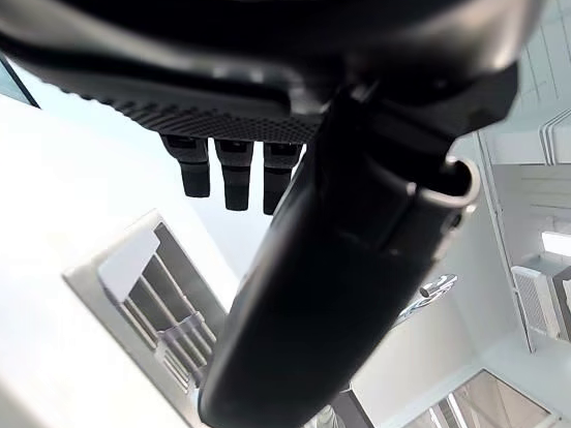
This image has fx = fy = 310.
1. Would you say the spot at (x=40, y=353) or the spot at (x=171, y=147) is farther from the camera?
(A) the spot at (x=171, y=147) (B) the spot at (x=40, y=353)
B
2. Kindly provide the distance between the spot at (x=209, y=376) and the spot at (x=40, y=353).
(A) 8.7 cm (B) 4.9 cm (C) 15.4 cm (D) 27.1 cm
C
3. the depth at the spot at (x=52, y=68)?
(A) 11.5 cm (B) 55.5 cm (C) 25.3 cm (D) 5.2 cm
D
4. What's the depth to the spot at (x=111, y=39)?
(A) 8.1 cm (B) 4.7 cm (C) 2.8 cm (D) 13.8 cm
B
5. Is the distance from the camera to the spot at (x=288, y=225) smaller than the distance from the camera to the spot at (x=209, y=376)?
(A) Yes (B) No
A
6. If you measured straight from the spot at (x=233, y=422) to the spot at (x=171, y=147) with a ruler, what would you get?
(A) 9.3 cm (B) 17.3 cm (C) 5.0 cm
A
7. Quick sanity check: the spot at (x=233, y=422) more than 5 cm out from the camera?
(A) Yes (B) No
A
